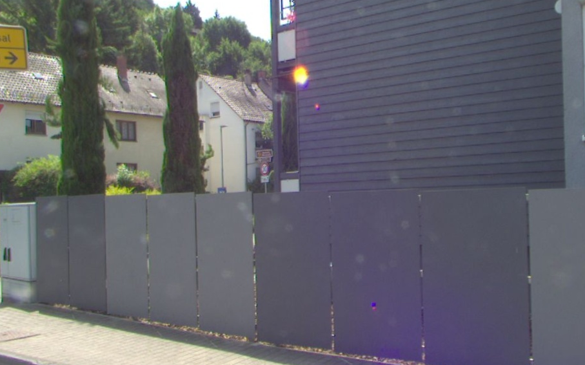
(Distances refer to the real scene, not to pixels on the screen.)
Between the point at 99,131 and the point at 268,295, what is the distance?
5777mm

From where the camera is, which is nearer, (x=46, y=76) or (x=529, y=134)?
(x=529, y=134)

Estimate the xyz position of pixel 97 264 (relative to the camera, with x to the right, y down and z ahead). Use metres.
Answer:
(-2.42, 0.99, 8.10)

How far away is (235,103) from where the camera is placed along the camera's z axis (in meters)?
54.1

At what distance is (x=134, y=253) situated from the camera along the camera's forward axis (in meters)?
7.59

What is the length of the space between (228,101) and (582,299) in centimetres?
5029

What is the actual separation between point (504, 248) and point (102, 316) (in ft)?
16.9

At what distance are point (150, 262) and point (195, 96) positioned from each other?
5897 millimetres

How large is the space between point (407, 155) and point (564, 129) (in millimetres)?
2146

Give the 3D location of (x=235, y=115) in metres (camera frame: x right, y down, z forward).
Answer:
(-4.57, -5.31, 52.90)

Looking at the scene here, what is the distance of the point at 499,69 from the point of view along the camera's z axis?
26.4ft

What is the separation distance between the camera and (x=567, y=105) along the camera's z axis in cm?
751

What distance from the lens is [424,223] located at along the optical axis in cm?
521

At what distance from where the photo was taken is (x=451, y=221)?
16.6ft

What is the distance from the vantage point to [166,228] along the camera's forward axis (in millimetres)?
7210

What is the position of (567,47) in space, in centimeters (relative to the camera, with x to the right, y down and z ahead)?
(284, -134, 637)

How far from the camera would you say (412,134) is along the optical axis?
8.80m

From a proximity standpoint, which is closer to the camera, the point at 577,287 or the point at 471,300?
the point at 577,287

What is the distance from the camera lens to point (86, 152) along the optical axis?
10.5 m

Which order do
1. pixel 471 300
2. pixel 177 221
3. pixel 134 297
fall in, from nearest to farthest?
1. pixel 471 300
2. pixel 177 221
3. pixel 134 297

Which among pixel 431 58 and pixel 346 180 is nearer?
pixel 431 58

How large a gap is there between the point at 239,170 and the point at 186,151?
132 ft

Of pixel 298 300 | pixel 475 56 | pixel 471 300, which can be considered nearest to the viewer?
pixel 471 300
